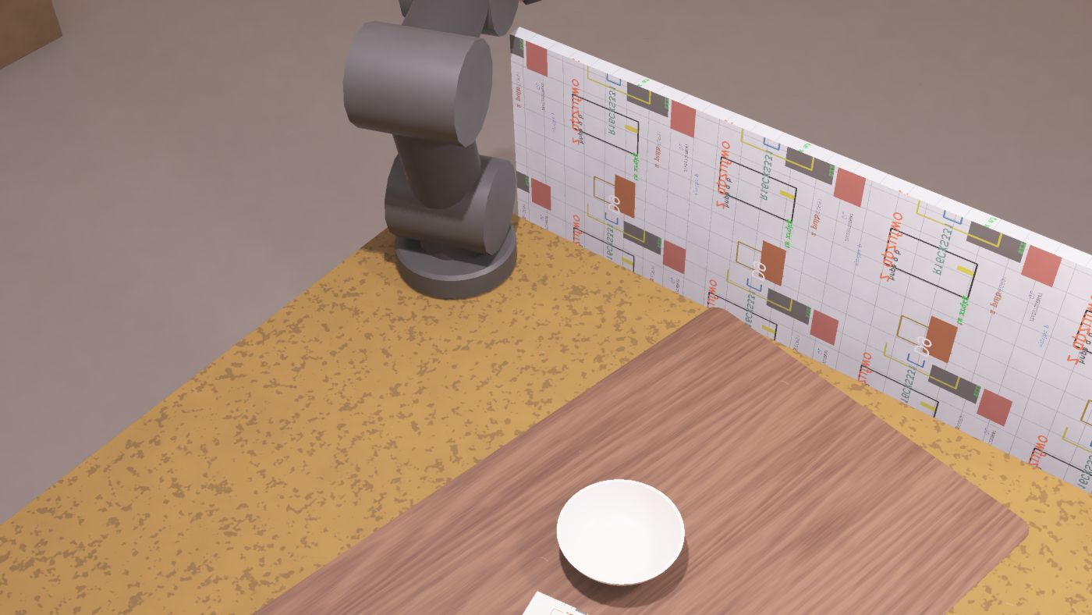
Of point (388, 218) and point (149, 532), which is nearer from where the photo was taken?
point (149, 532)

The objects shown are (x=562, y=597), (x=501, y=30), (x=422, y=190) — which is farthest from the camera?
(x=501, y=30)

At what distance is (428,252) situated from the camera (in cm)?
143.0

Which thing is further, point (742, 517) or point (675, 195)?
point (675, 195)

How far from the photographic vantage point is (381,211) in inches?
110.65

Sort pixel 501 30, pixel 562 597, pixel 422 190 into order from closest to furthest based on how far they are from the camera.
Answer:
pixel 562 597
pixel 422 190
pixel 501 30

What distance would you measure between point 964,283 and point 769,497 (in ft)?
1.11

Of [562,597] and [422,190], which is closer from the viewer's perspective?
[562,597]

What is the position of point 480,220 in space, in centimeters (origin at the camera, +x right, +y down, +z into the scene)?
(-6.9, -9.2, 135.4)

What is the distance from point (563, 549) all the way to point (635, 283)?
392 millimetres

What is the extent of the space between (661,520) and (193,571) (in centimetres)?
43.4

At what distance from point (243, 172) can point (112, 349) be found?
58.1cm

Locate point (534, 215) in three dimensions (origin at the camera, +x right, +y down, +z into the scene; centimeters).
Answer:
(-1.6, -12.6, 175.8)

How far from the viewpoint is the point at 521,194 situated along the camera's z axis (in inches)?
68.90

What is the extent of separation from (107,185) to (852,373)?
195.7 centimetres

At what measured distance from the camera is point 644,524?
1.19 meters

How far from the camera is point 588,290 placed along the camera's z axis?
143.5cm

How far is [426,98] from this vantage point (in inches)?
47.26

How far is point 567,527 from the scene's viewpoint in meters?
1.18

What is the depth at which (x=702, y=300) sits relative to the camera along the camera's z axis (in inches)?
64.57

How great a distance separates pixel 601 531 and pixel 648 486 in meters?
0.06

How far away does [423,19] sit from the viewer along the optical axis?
1290 mm

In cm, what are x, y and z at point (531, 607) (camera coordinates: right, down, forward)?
(-1.2, 25.9, 110.5)
